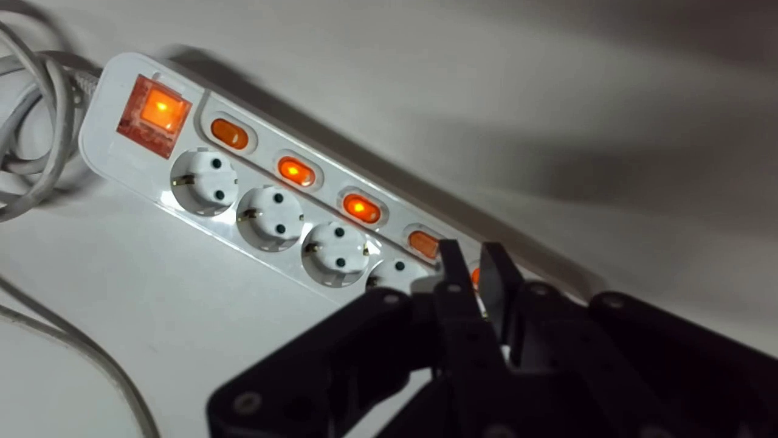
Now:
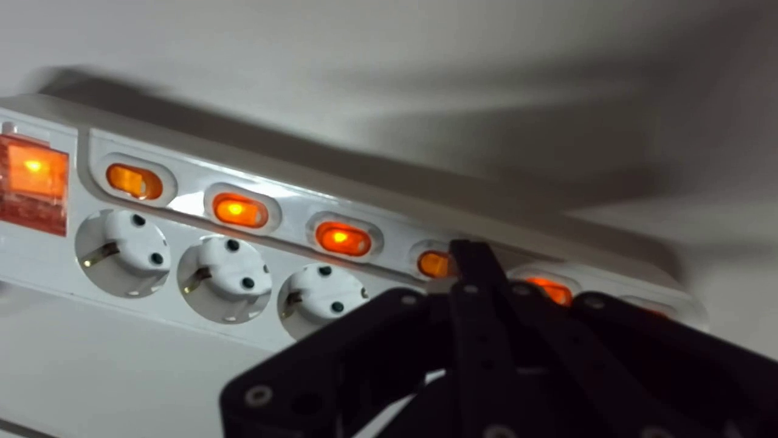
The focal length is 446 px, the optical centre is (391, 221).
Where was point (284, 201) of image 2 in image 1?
[328, 172]
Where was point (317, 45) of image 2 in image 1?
[374, 77]
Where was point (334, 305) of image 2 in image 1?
[338, 261]
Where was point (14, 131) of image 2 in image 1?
[159, 80]
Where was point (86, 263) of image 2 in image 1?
[174, 182]
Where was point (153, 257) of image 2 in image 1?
[217, 193]
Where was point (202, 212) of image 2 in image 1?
[269, 166]
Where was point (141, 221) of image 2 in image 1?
[218, 165]
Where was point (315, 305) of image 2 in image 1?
[325, 257]
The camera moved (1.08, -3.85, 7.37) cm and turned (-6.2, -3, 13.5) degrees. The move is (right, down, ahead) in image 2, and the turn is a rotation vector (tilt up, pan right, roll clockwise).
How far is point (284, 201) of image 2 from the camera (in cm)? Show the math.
Same point in image 1: (328, 172)
Lens distortion: small
Corrected for the turn = (328, 172) rotated by (6.2, 3, -13.5) degrees = (335, 137)
Shift in y = 137 − 201 = -64 px
Pixels from centre = 137 − 221 = -84 px
Depth = (focal length × move down − pixels from centre × move ahead) / shift = (446 × (-3.85) − (-84) × 7.37) / (-64) = (-1717.1 − (-619.08)) / (-64) = -1098.02 / (-64) = 17.2 cm
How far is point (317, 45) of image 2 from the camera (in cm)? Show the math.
Same point in image 1: (374, 77)
Lens distortion: small
Corrected for the turn = (374, 77) rotated by (6.2, 3, -13.5) degrees = (357, 28)
Shift in x = 357 − 317 = 40 px
Pixels from centre = 357 − 391 = -34 px
Depth = (focal length × move right − pixels from centre × move ahead) / shift = (446 × 1.08 − (-34) × 7.37) / 40 = (481.68 − (-250.58)) / 40 = 732.26 / 40 = 18.3 cm
